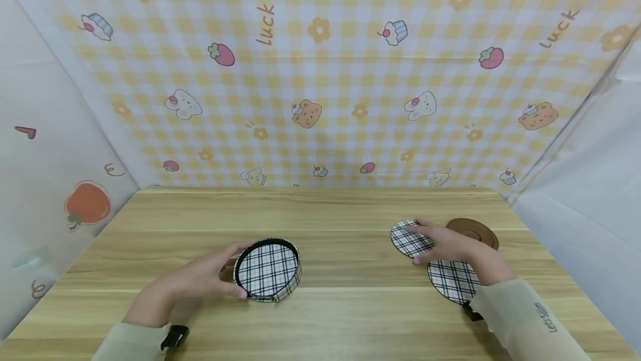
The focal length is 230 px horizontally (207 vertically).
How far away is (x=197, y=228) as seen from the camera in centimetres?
53.4

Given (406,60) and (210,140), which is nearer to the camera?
(406,60)

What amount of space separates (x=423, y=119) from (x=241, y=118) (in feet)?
1.35

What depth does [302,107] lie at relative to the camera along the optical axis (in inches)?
19.22

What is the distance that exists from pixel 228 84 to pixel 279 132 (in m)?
0.15

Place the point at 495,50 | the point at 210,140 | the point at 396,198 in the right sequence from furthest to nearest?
the point at 396,198
the point at 210,140
the point at 495,50

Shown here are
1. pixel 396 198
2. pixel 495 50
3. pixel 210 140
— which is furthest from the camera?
pixel 396 198

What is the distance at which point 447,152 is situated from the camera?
591 mm

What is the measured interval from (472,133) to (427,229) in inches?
11.14

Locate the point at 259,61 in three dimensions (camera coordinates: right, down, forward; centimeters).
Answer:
(-11.7, -24.1, 42.7)

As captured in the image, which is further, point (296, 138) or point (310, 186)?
point (310, 186)

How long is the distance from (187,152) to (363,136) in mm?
435

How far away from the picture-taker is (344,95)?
48.4cm

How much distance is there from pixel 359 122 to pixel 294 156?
182mm

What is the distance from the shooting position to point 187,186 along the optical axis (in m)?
0.65

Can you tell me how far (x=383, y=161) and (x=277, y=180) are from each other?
11.41 inches

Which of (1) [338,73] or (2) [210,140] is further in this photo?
(2) [210,140]

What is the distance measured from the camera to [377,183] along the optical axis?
2.130ft

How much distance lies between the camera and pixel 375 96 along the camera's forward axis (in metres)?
0.49

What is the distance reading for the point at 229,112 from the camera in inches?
19.83

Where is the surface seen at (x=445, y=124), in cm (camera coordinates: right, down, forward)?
(28.3, -14.4, 54.2)

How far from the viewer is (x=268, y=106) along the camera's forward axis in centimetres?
48.9

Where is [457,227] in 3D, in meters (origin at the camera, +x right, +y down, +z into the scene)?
(0.315, 0.123, 0.548)
